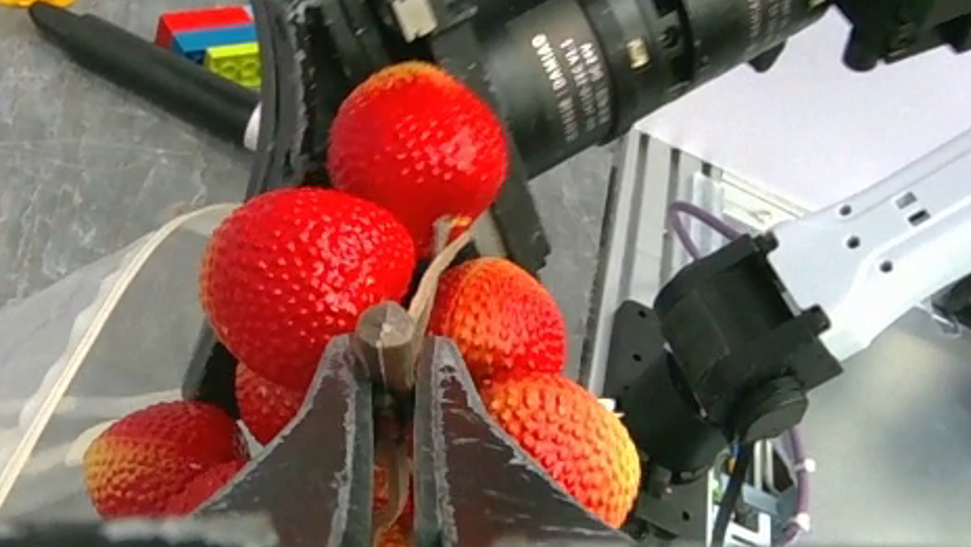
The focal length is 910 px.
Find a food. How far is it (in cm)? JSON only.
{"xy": [314, 249], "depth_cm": 15.7}
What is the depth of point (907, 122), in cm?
70.0
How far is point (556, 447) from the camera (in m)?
0.16
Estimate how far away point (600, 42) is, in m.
0.22
